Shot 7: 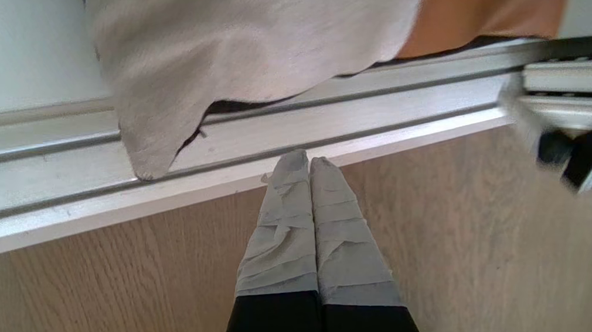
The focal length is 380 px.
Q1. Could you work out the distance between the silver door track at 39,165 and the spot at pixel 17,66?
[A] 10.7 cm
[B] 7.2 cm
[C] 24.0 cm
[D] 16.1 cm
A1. [B] 7.2 cm

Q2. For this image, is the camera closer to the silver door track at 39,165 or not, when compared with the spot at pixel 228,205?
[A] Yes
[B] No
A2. [A] Yes

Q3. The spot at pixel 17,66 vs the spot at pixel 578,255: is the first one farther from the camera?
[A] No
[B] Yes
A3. [A] No

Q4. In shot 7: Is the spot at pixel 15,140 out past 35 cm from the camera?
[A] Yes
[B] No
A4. [B] No

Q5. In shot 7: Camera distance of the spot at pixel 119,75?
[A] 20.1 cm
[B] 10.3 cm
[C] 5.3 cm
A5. [A] 20.1 cm

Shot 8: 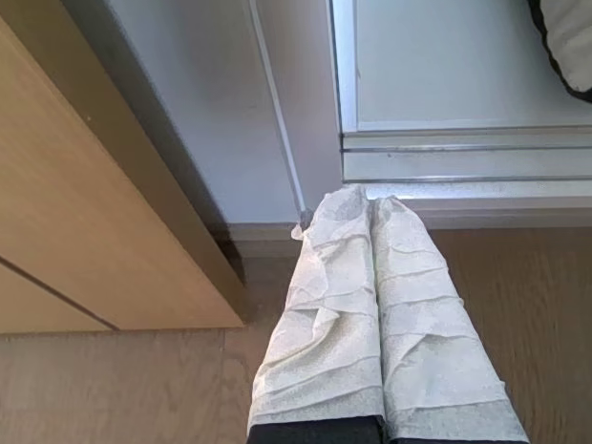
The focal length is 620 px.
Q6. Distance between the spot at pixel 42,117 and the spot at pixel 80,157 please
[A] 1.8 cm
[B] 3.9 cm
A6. [B] 3.9 cm

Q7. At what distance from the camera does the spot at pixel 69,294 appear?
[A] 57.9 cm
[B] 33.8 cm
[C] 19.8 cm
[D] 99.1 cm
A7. [A] 57.9 cm

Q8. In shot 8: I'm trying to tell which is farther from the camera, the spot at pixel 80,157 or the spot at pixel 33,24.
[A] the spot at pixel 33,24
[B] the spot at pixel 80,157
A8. [B] the spot at pixel 80,157

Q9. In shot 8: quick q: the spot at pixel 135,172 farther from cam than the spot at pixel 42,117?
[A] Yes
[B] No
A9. [A] Yes

